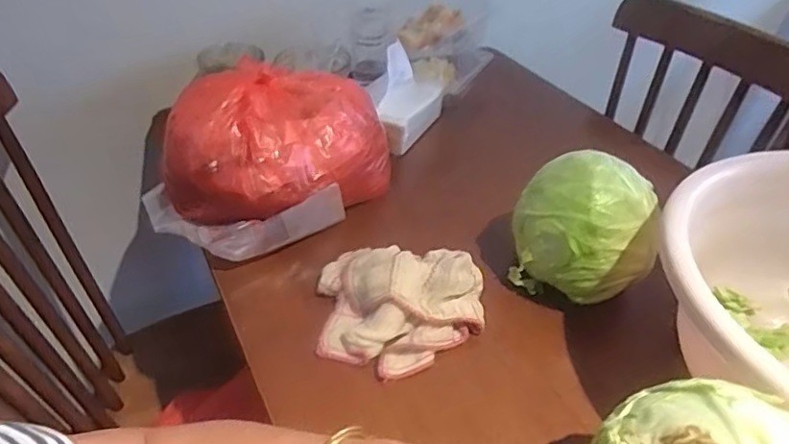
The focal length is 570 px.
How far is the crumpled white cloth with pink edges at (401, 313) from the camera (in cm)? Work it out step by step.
Opposite edges: (316, 290), (483, 290)
Actual size ≈ 15.0 cm
Apparent size = 483 - 316 = 167 px
Depth = focal length · actual size / apparent size = 570 · 15.0 / 167 = 51.2 cm
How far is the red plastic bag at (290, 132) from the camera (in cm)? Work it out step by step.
Opposite edges: (163, 143), (388, 143)
Actual size ≈ 24.5 cm
Apparent size = 388 - 163 = 225 px
Depth = focal length · actual size / apparent size = 570 · 24.5 / 225 = 62.1 cm
